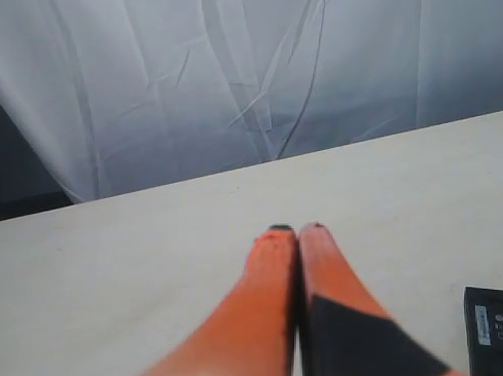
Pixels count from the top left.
**Question:** What's the approach distance from the fingertips to the box at pixel <500, 335>? Use centimeters. Format: JSON
**Answer:** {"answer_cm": 24.3}

**Question:** Up-down offset from the TCP line to the box at pixel <500, 335>, per the wrist camera? Use centimeters. Format: JSON Count down as positive.
**Answer:** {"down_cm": 24.6}

**Question:** How far should you strafe to line up with the box at pixel <500, 335>? Use centimeters. Format: JSON Use signs: + is right.
**Answer:** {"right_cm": 17.4}

